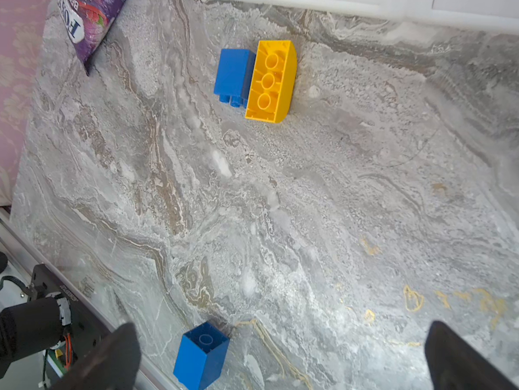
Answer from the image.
**how much left or right till im lined up with the blue brick seen at (203, 346)
Measure in cm. Use signs: + is left.**
7

**Would the tool's pointing direction hit within 2 cm of the yellow brick seen at (275, 64)? (Y/N)**
N

**Advance the TCP 12 cm along its approach direction: would it remain short of the yellow brick seen at (275, 64)? (Y/N)**
Y

